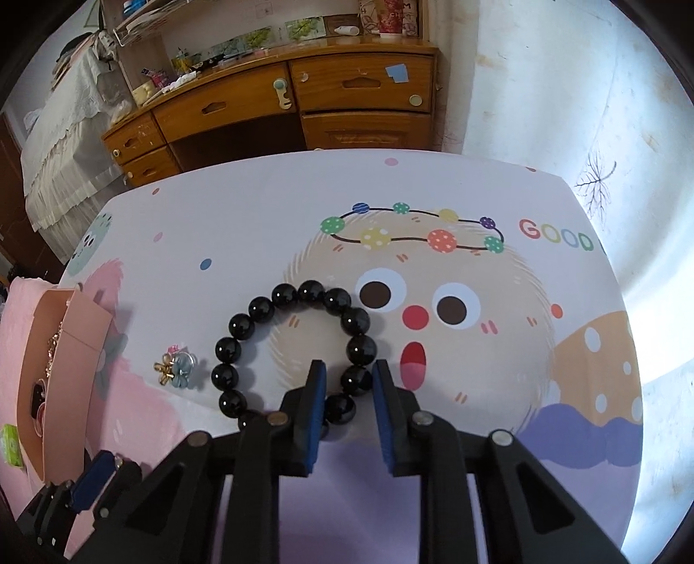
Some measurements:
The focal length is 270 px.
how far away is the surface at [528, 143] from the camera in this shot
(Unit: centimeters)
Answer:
22.9 centimeters
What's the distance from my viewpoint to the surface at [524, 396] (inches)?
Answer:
4.5 inches
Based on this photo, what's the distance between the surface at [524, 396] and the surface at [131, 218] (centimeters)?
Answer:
42.0 centimeters
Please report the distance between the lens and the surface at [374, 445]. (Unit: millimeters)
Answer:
113 millimeters
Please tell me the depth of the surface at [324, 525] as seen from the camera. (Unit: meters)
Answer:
0.094 meters
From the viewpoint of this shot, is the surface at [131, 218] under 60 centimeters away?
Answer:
yep
